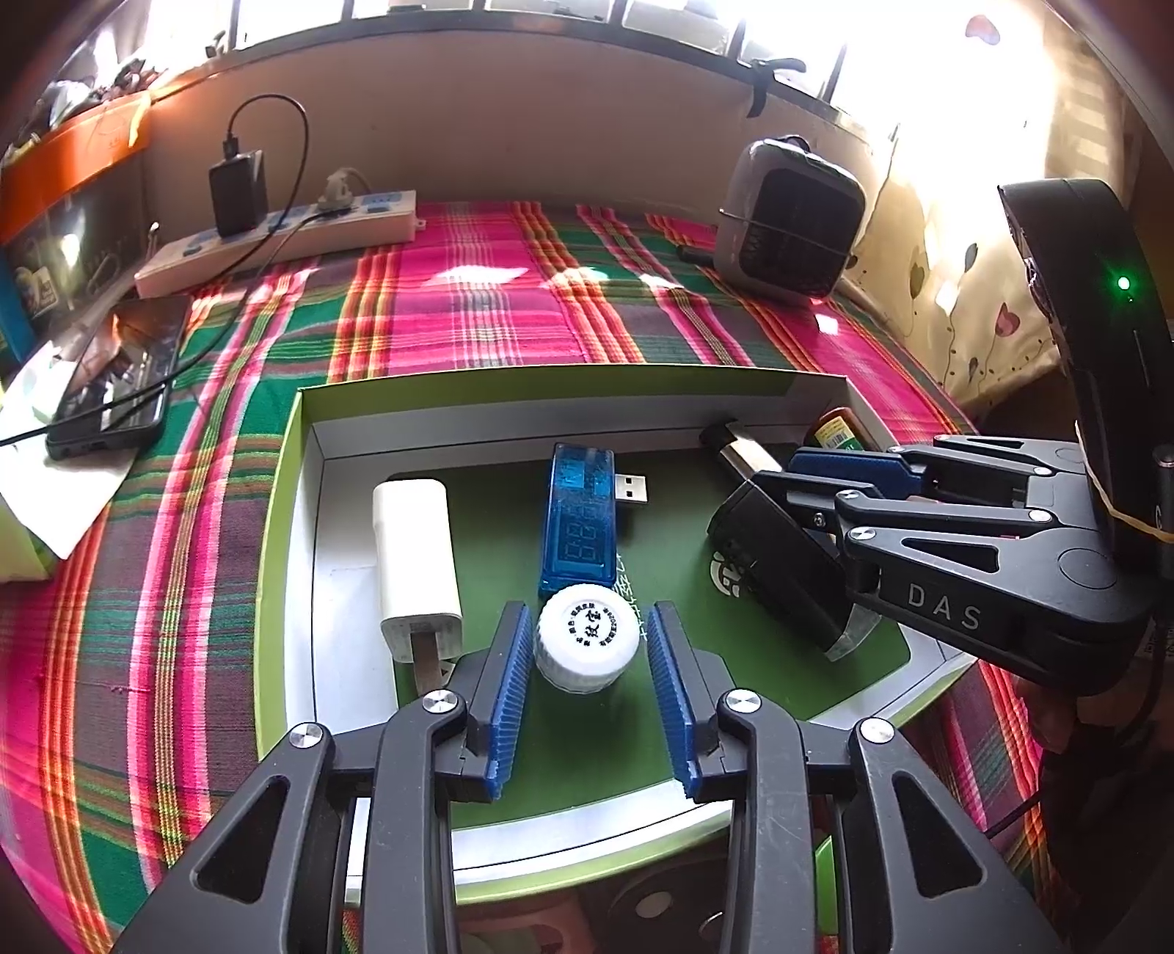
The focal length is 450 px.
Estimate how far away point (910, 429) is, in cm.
25.7
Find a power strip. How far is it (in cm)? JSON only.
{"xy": [293, 233], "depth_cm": 24.1}
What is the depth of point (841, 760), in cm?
6.1
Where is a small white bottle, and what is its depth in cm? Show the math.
Position in the image: (588, 638)
Edge pixels: (537, 636), (641, 642)
Apparent size = sqrt((641 - 537)^2 + (642 - 636)^2) = 104 px
Actual size ≈ 2.7 cm
Depth = focal length * actual size / apparent size = 450 * 2.7 / 104 = 11.7 cm
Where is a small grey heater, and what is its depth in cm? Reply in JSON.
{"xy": [792, 212], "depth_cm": 26.8}
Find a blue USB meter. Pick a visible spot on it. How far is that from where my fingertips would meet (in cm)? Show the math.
Where the fingertips would meet: at (585, 616), depth ≈ 13.1 cm
Blue USB meter: at (579, 529), depth ≈ 13.6 cm
Forward = object depth - fingertip depth = 13.6 - 13.1 = 0.5 cm
Right of the fingertips ≈ -0.2 cm
Down from the fingertips ≈ -2.6 cm
Straight-line distance = sqrt(forward^2 + right^2 + down^2) = sqrt(0.5^2 + (-0.2)^2 + (-2.6)^2) = 2.7 cm
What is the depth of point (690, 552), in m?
0.157
